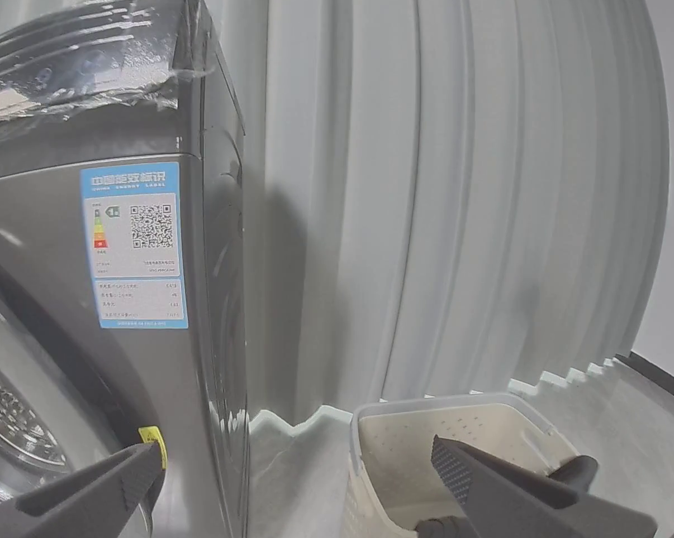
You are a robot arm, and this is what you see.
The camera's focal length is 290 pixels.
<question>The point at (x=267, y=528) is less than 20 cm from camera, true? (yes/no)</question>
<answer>No</answer>
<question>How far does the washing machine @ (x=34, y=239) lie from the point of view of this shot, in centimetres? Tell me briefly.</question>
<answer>13.4 cm.</answer>
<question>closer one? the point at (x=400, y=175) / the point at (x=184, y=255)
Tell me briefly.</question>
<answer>Going with the point at (x=184, y=255).</answer>
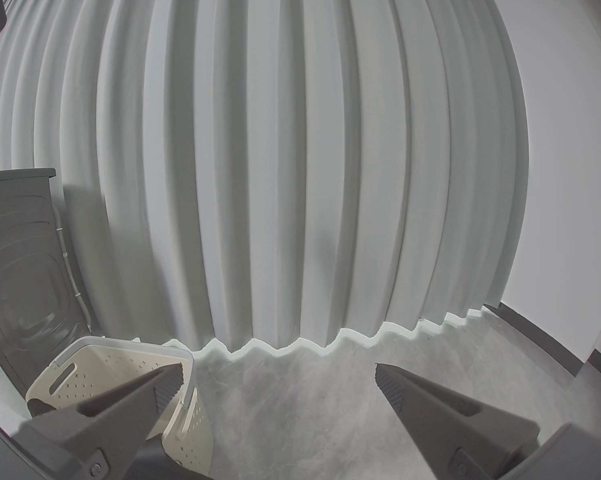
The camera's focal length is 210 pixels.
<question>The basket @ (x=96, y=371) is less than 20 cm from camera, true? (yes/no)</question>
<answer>No</answer>
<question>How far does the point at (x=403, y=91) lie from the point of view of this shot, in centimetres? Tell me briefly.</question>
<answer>66.0 cm.</answer>
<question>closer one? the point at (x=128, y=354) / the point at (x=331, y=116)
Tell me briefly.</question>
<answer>Going with the point at (x=128, y=354).</answer>
